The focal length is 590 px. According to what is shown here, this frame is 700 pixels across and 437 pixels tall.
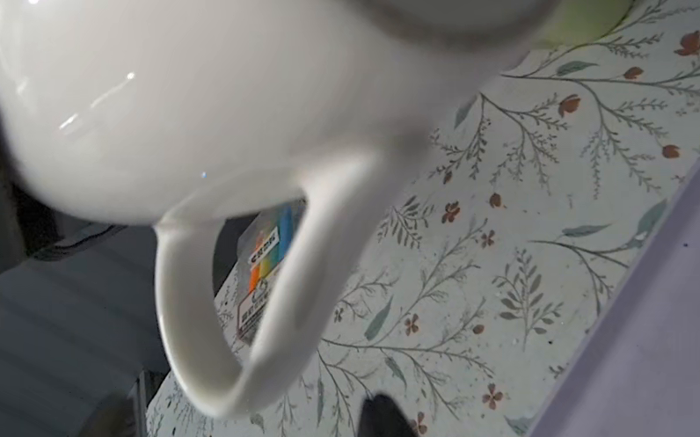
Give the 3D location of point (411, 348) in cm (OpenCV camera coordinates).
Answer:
(3.6, 7.6, 42.8)

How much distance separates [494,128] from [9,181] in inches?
15.33

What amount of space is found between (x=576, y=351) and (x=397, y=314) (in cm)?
15.4

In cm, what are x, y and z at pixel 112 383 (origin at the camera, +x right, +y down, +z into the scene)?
(-31.9, 20.1, 79.5)

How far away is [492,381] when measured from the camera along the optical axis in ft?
1.21

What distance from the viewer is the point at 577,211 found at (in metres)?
0.37

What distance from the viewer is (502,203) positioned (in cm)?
41.9

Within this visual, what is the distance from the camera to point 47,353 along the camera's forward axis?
29.49 inches

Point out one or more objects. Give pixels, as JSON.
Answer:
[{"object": "handle", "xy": [255, 303]}]

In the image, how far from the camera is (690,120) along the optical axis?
0.34m

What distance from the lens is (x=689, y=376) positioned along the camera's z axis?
29.1 cm

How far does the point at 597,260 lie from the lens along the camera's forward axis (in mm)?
349

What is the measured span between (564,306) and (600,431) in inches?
2.43

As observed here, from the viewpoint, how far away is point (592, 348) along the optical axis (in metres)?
0.32
